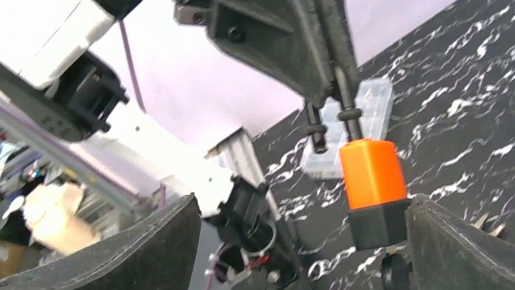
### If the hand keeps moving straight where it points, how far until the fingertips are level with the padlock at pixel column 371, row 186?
0.7 cm

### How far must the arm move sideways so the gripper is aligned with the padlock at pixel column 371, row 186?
Right by 3.2 cm

